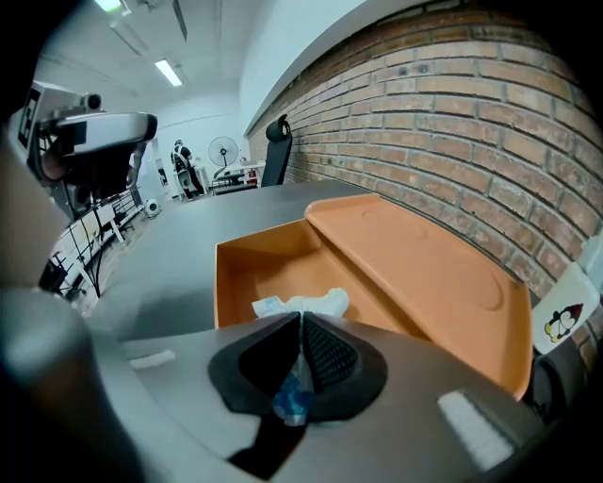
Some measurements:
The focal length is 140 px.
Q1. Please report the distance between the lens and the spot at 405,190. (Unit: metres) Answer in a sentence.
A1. The spot at 405,190 sits about 0.402m away.

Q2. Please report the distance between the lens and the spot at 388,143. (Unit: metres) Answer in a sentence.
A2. The spot at 388,143 sits about 0.397m away.

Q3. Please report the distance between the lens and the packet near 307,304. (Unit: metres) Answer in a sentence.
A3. The packet near 307,304 sits about 0.122m away.

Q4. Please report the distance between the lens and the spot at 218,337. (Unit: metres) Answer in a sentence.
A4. The spot at 218,337 sits about 0.061m away.

